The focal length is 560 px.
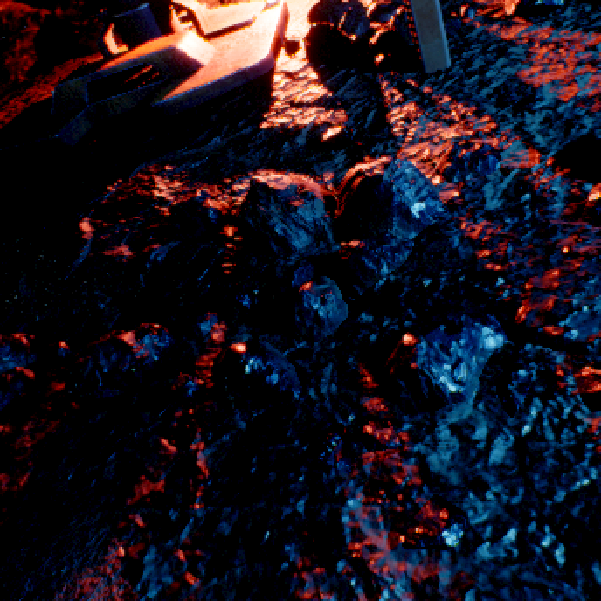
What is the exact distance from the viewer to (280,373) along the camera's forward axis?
1.34m

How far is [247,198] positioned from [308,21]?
1948mm

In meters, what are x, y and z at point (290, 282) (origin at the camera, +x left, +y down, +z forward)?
(0.02, -0.06, 1.62)

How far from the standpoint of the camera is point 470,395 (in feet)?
3.82

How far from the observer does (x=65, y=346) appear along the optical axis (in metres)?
1.77

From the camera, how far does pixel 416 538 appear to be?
39.1 inches

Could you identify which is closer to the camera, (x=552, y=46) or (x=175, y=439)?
(x=175, y=439)

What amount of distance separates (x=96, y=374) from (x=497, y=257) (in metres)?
1.05

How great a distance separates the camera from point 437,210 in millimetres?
1545

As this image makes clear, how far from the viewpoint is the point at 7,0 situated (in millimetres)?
5418

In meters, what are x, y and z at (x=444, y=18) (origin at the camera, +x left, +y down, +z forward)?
(-0.66, -1.29, 2.36)

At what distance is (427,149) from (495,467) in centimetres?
112

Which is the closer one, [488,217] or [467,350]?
[467,350]

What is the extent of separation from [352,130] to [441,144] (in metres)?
0.41

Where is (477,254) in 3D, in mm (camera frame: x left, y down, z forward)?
(-454, -125, 1398)

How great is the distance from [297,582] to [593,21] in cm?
221

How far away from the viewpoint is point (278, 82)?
2.55 meters

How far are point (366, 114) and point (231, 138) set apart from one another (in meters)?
0.59

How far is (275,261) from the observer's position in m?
1.72

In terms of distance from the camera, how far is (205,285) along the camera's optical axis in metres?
1.76

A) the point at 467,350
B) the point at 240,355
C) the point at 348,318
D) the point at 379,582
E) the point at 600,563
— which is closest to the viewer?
the point at 600,563

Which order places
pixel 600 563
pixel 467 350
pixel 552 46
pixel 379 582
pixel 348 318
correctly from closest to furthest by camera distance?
1. pixel 600 563
2. pixel 379 582
3. pixel 467 350
4. pixel 348 318
5. pixel 552 46

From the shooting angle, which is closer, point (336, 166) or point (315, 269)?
point (315, 269)
